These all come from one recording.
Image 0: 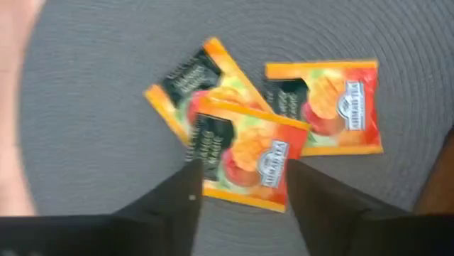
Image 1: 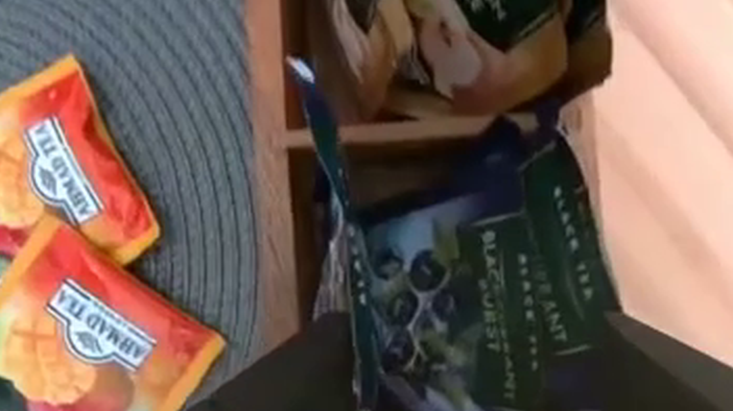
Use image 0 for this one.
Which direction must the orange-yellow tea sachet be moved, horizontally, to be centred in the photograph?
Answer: left
